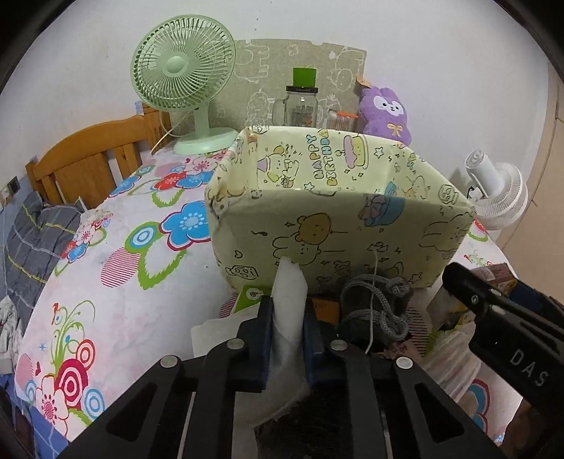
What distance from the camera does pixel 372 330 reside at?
0.364 ft

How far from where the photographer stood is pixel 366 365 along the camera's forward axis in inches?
2.54

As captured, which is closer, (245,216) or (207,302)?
(245,216)

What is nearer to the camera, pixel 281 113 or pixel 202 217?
pixel 202 217

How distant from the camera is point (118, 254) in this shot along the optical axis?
0.205 m

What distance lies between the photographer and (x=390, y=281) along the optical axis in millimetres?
122

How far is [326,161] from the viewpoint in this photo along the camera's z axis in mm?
239

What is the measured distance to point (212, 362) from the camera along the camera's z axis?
0.066 m

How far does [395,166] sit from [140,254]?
1.054 ft

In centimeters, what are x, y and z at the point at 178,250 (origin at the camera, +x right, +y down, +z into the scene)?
(-11.3, 0.4, 21.4)

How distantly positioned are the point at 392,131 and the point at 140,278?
57.1cm

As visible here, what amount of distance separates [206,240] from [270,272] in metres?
0.113

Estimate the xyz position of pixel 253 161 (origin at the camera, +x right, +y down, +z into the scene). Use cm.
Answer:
(-3.4, -9.7, 23.1)

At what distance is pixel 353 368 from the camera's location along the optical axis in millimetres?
64

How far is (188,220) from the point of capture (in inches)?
9.86

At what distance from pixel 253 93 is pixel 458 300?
24.63 inches

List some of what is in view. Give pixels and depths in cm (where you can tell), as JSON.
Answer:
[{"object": "white soft cloth", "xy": [289, 299], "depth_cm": 10.5}, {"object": "pale yellow cartoon-print storage box", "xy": [338, 229], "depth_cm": 12.2}, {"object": "cord", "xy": [377, 303]}, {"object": "glass jar", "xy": [301, 106]}, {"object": "green desk fan", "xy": [183, 77], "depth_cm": 27.2}]

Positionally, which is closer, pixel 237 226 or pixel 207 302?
pixel 237 226
